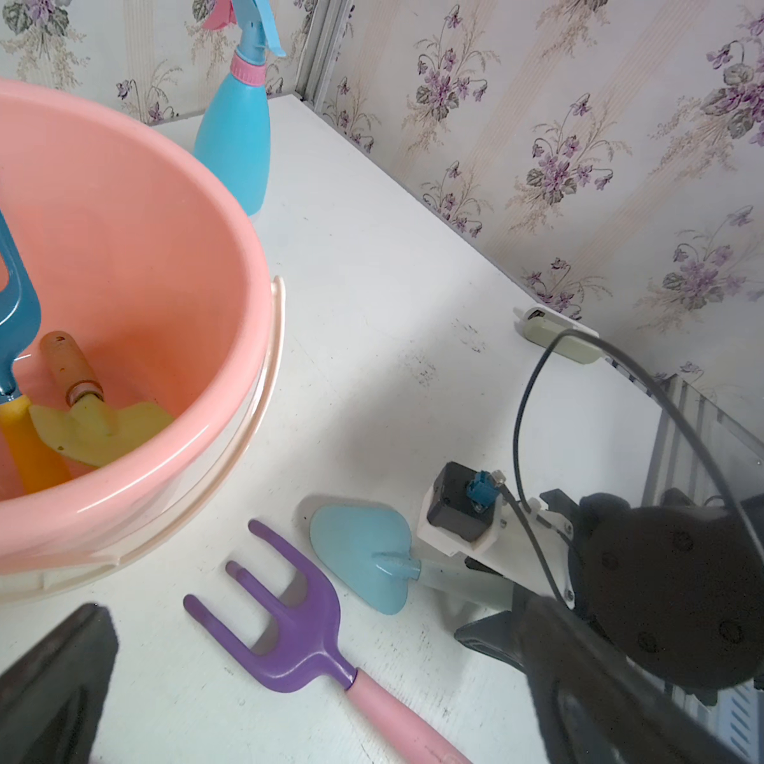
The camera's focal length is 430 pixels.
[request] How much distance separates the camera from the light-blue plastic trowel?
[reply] 13.3 inches
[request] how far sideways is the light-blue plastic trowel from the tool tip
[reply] 1.2 inches right
